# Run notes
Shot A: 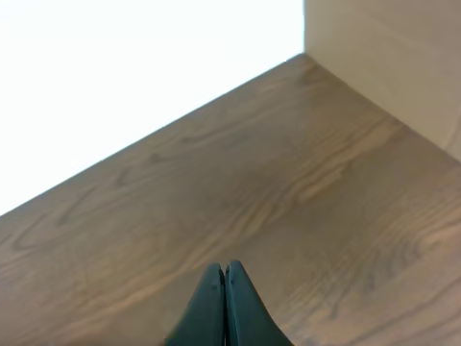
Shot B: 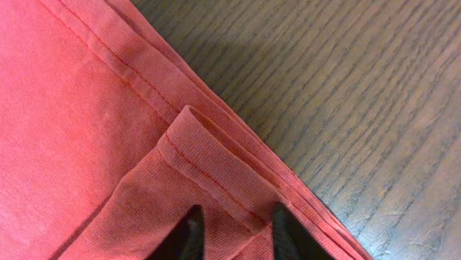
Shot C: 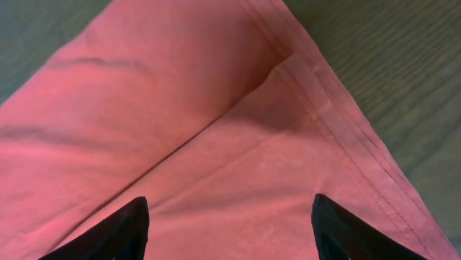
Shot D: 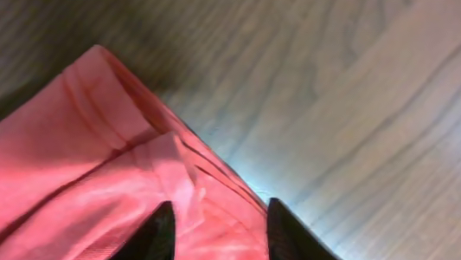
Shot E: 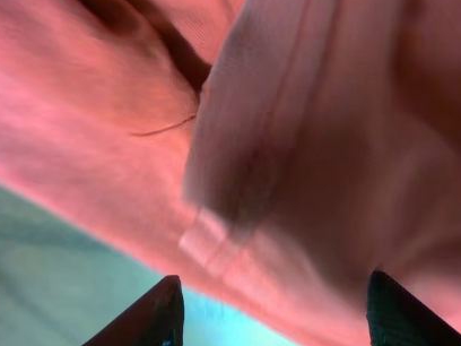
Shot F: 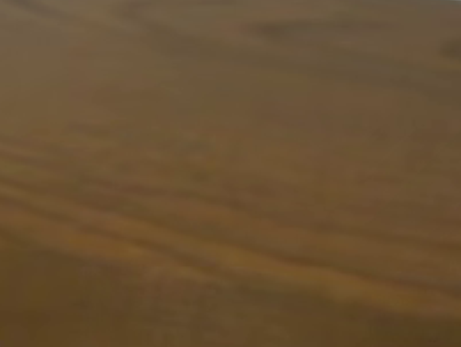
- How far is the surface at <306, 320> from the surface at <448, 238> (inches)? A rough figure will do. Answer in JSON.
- {"estimate_in": 3}
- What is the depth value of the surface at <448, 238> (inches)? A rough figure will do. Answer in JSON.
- {"estimate_in": 14}
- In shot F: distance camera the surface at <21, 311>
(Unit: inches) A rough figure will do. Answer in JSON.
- {"estimate_in": 13}
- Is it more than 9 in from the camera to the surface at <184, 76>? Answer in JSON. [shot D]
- {"estimate": false}
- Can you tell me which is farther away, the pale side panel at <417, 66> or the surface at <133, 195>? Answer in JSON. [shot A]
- {"estimate": "surface at <133, 195>"}
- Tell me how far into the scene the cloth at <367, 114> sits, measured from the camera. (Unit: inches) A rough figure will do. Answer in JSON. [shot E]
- {"estimate_in": 4}
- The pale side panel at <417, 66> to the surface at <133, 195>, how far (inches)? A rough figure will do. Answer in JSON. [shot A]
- {"estimate_in": 23}
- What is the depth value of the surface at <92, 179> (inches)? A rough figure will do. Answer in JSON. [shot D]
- {"estimate_in": 5}
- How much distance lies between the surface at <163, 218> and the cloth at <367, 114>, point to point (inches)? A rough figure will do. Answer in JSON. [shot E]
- {"estimate_in": 3}
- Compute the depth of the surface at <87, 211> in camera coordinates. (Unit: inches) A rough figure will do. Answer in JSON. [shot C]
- {"estimate_in": 9}
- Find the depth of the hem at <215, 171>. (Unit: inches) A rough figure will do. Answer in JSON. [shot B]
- {"estimate_in": 4}
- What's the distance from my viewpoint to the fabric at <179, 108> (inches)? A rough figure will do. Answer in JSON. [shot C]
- {"estimate_in": 8}
